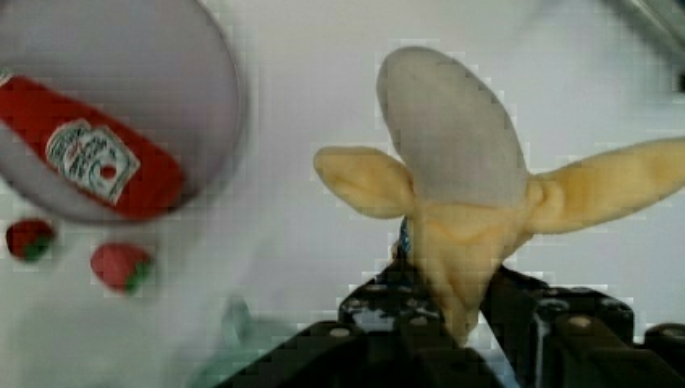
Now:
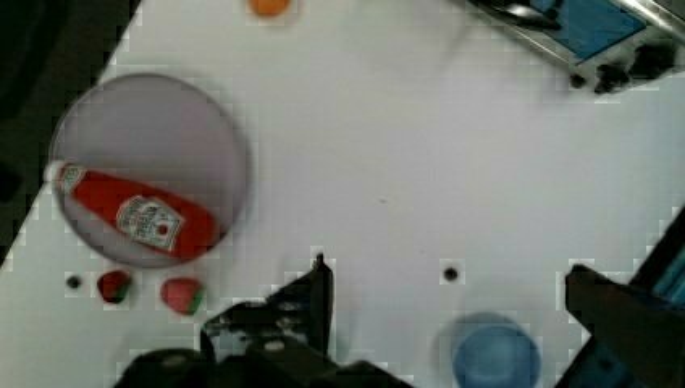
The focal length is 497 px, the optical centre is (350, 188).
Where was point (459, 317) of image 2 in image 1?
out of view
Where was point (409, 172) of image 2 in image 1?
hidden
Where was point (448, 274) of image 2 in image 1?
hidden
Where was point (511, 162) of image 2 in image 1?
hidden
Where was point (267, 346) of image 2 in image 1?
on the gripper
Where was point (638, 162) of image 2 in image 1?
out of view
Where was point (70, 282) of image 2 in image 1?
out of view
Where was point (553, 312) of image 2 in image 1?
out of view
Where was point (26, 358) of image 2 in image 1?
out of view
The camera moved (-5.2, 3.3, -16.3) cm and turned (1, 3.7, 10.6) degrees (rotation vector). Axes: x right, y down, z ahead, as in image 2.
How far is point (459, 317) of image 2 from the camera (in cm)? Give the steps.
Same point in image 1: out of view, so can't triangulate
Estimated depth ~ 61.7 cm
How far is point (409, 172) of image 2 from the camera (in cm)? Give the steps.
Same point in image 1: hidden, so can't triangulate
Estimated depth ~ 62.8 cm
